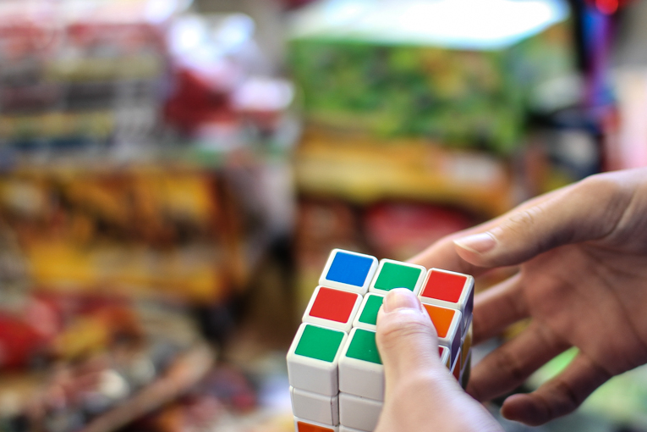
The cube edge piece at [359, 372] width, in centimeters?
1.7 cm.
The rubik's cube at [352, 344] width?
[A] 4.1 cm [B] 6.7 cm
[B] 6.7 cm
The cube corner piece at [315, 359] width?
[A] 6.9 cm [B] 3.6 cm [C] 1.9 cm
[C] 1.9 cm
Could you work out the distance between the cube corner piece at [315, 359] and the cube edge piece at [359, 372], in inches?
0.7 in.
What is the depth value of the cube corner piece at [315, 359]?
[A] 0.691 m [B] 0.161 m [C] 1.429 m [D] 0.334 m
[D] 0.334 m
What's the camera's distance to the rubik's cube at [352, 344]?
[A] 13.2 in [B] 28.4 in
[A] 13.2 in
